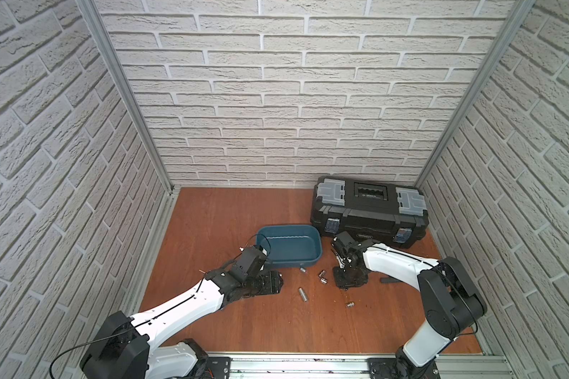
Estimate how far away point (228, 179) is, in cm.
124.2
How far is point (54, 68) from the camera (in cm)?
62.0
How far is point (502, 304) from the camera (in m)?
0.786
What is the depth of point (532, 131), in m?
0.690
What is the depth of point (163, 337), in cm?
46.3
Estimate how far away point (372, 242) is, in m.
0.698
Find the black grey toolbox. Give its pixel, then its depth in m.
(389, 214), 0.916 m
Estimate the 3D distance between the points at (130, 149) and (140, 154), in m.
0.067
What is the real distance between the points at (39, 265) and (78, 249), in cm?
11.5
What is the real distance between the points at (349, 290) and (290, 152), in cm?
60.9
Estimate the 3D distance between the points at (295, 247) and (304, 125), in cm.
48.7
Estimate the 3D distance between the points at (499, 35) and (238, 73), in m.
0.800
